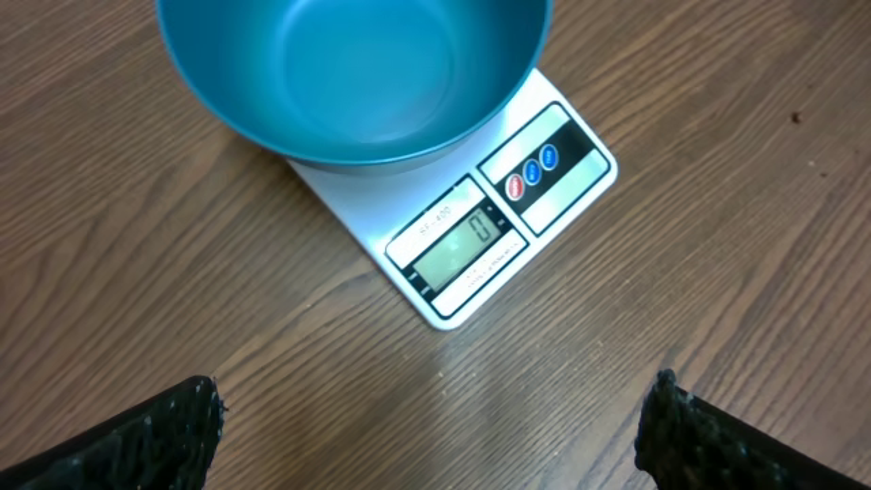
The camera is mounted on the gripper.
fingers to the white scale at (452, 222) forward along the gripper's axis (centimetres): 16
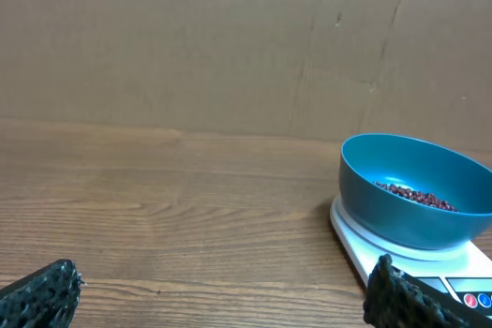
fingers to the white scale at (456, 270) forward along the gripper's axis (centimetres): 16
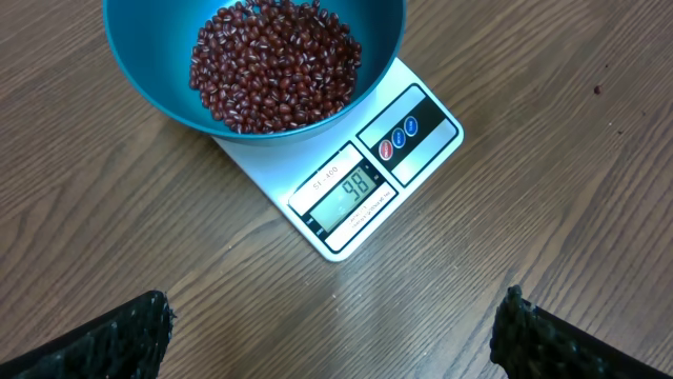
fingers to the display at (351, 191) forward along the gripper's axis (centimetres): 16
